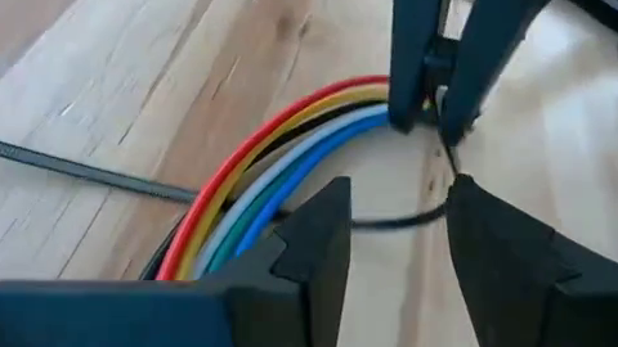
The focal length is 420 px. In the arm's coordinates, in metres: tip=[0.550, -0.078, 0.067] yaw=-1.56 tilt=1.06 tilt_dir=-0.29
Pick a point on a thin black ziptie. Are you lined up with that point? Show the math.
Thin black ziptie: at (59, 162)
Going straight down, the gripper lands at: (303, 267)
Gap right in the image ≈ -0.088 m
Gap up in the image ≈ 0.020 m
Image right, in the arm's axes = (cos(yaw), sin(yaw)) = (cos(-1.56), sin(-1.56)) = (0.011, -1.000)
Image up, in the arm's axes = (-sin(yaw), cos(yaw)) = (1.000, 0.011)
Move = gap right × image right + gap up × image up = -0.088 × (0.011, -1.000) + 0.020 × (1.000, 0.011) = (0.019, 0.088) m
Goal = tip + move = (0.550, -0.078) + (0.019, 0.088) = (0.569, 0.010) m
Distance to move = √(0.019² + 0.088²) = 0.090 m
Lined up (within 0.02 m)? 0.090 ≥ 0.02, so no
